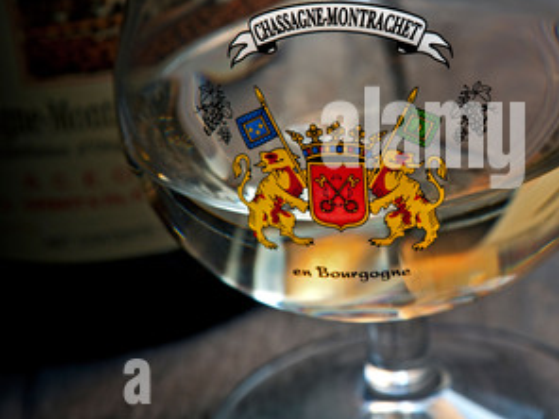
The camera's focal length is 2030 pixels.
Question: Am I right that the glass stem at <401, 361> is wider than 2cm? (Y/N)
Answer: N.

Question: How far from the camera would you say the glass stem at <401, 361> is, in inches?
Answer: 11.5

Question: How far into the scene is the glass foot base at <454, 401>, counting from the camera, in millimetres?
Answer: 298

